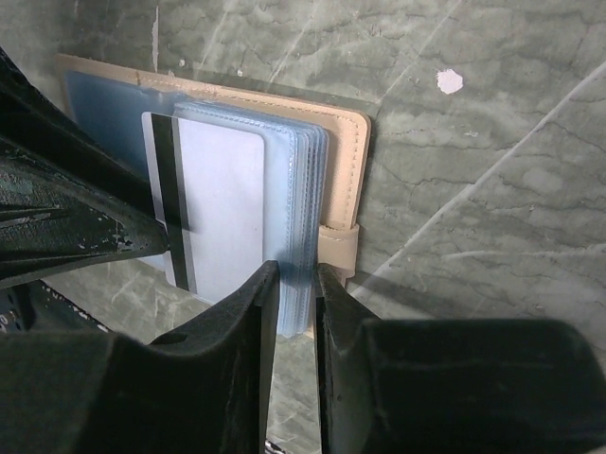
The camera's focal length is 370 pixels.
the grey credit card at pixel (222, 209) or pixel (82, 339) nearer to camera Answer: Pixel (82, 339)
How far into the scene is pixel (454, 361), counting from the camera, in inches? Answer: 1.3 inches
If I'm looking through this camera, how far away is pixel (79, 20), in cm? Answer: 16.7 centimetres
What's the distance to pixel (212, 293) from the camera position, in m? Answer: 0.173 metres
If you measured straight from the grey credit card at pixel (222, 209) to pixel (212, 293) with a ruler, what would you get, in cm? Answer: 4.7 centimetres
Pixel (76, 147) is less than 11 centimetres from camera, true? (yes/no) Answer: No
